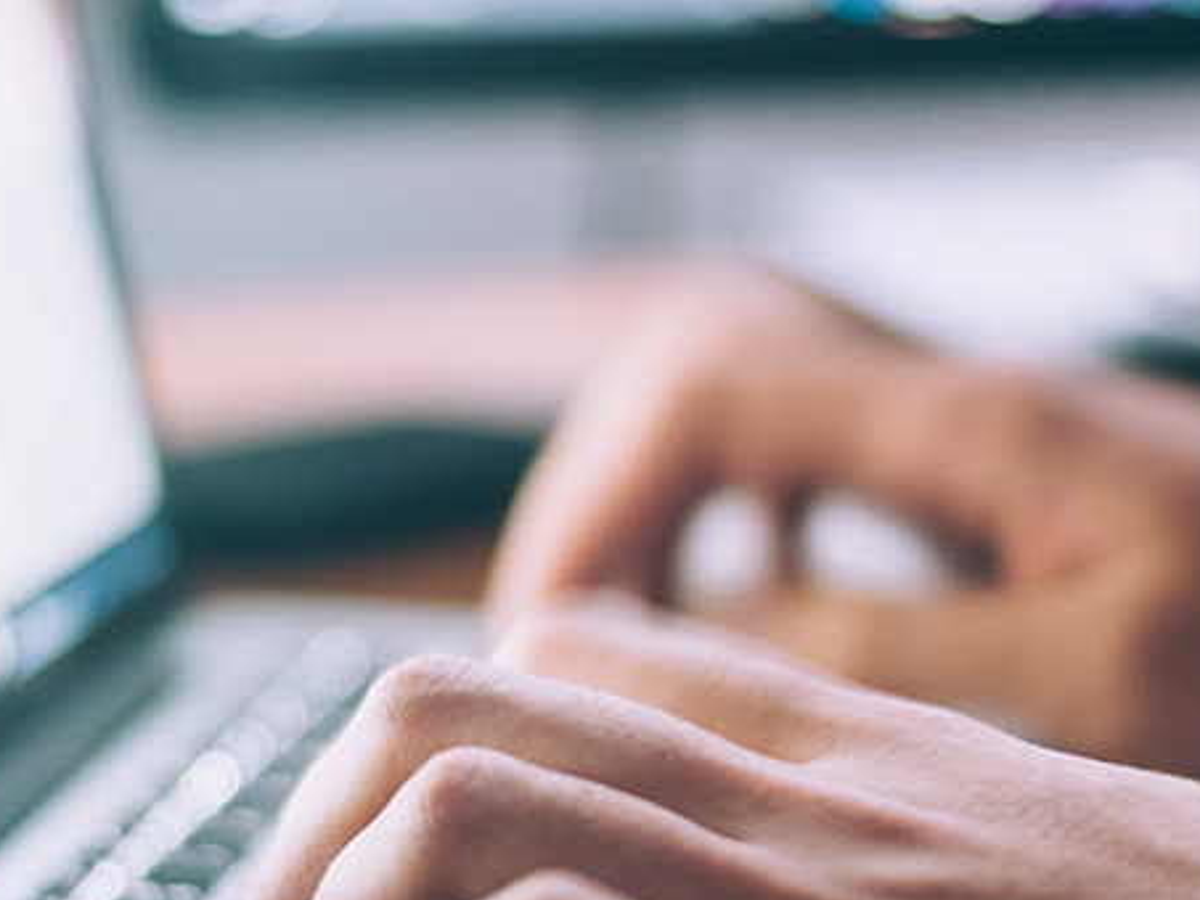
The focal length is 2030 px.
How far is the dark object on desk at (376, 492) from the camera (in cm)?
71.4
